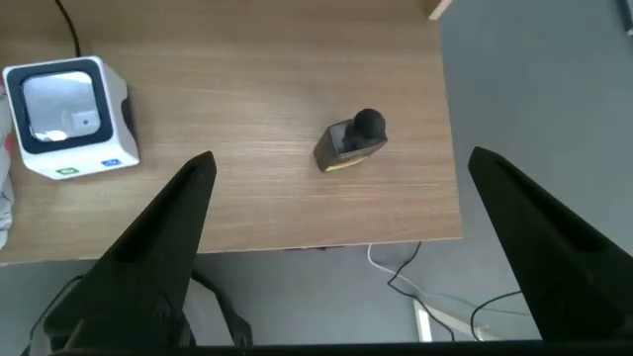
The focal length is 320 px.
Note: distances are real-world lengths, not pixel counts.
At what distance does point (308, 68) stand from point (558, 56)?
150.7cm

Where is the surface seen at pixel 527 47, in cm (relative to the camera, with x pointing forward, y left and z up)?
(137.8, -93.8, 56.0)

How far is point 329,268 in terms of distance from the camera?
116.0cm

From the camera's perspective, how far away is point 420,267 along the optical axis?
1206 millimetres

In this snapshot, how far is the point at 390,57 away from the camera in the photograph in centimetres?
45.3

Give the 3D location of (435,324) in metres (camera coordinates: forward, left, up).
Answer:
(1.197, -0.465, -0.557)

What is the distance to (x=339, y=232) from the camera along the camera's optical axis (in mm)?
420

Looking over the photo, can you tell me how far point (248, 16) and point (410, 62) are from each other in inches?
9.18

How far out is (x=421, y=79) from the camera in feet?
1.500

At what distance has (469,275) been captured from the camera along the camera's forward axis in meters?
1.233

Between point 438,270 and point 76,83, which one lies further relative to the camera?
point 438,270

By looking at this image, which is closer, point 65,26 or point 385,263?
point 65,26

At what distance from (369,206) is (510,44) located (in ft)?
4.465

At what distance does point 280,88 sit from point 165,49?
0.152 metres

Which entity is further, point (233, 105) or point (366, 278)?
point (366, 278)

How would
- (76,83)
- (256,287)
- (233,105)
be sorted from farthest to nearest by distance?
(256,287), (233,105), (76,83)

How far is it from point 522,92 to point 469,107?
0.269 meters

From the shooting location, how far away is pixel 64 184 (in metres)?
0.372

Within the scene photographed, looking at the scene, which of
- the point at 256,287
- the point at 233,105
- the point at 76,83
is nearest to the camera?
the point at 76,83

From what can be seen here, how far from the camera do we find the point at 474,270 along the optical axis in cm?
123.8

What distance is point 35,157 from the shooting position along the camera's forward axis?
0.322 metres

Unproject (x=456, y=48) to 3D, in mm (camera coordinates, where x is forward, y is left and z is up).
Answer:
(1324, -601, 531)

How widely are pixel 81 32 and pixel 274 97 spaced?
9.86 inches
